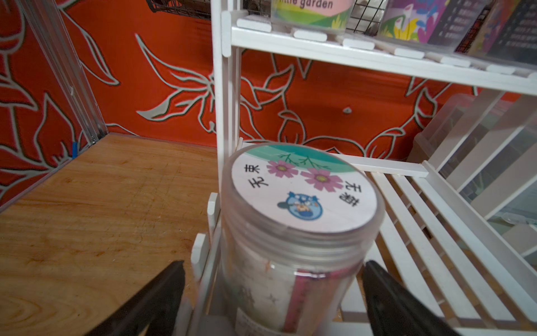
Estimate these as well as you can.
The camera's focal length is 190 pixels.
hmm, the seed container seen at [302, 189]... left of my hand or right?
Right.
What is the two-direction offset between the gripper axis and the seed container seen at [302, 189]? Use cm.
1.6 centimetres to the right, 3.3 centimetres up.
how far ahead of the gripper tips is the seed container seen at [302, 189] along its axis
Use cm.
Approx. 1.8 centimetres.
